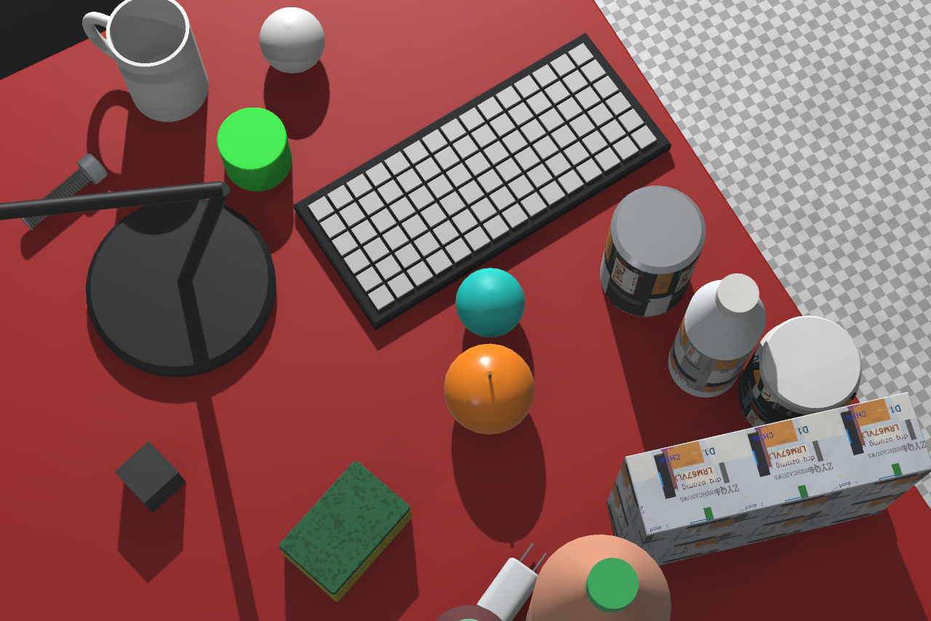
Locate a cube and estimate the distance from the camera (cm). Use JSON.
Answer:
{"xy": [150, 476], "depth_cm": 121.5}

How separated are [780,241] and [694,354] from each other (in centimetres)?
100.0

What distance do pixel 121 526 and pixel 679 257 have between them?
49.0cm

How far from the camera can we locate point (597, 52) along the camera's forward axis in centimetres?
136.1

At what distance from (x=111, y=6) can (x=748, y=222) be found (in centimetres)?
93.9

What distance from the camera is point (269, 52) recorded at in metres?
1.331

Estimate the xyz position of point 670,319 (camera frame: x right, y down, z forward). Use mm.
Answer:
(171, 8, 1295)

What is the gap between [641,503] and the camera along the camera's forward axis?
1.085 meters

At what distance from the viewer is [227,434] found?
1.262 meters

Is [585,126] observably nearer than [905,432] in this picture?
No

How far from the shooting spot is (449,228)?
1.303 meters

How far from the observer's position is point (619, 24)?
88.97 inches

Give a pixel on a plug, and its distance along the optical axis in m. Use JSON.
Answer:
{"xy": [510, 588], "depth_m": 1.200}

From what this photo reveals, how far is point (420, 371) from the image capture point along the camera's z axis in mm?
1280

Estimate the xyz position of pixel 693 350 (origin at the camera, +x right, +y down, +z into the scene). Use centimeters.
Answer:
(17.4, 3.0, 118.7)

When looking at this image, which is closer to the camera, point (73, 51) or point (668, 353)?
point (668, 353)

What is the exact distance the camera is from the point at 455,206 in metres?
1.310

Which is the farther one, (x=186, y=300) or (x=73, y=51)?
(x=73, y=51)

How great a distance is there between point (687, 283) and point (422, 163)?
24.8cm
